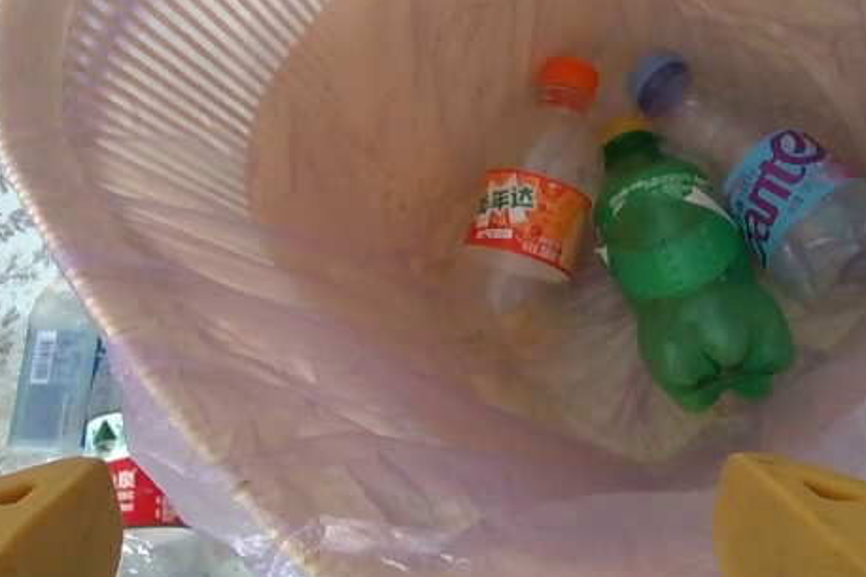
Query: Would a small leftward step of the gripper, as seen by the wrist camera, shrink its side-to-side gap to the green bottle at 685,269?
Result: no
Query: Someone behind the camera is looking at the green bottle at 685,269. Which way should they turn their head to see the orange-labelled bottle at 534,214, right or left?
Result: left
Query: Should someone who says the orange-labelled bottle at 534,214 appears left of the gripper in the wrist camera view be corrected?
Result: yes
